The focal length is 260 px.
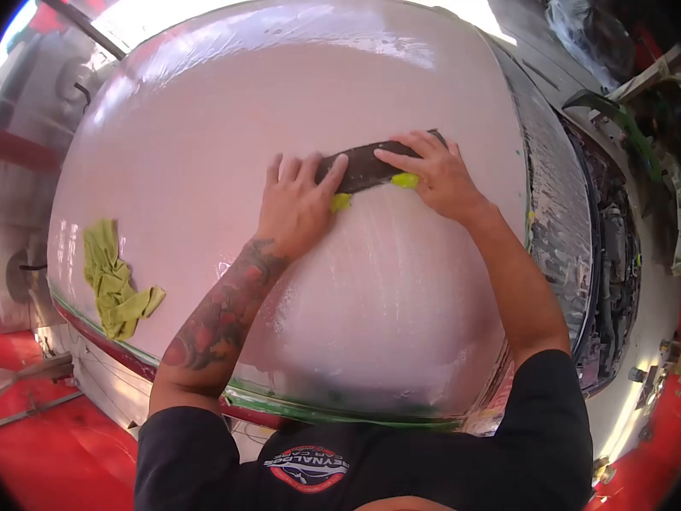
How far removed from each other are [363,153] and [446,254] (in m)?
0.188

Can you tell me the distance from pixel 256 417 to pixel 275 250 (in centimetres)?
29.9

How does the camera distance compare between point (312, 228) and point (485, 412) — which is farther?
point (485, 412)

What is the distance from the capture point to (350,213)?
1.176 feet

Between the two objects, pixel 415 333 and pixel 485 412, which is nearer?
pixel 415 333

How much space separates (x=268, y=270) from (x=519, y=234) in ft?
1.361

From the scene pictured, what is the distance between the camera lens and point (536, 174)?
423mm

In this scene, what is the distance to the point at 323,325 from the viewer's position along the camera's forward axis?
13.84 inches

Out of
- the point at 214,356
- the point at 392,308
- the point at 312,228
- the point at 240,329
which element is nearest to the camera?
the point at 214,356

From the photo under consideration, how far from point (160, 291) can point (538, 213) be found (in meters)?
0.721

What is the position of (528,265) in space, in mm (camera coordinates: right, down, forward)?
(241, 12, 273)

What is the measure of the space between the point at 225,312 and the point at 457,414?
41.9 centimetres

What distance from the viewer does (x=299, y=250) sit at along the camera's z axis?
30.2 centimetres

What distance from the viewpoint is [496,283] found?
1.003ft

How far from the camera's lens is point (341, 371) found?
0.354 metres

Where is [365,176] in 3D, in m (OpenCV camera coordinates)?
(0.035, -0.108, 0.348)

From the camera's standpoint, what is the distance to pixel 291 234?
294mm

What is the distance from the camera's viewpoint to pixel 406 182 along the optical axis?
1.129ft

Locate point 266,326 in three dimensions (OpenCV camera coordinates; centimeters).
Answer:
(-10.6, 10.2, 35.7)

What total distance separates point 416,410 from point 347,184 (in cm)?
36.6

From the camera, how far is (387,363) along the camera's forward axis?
14.03 inches

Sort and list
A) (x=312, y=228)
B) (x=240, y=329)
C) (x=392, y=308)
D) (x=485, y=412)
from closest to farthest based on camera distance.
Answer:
(x=240, y=329), (x=312, y=228), (x=392, y=308), (x=485, y=412)
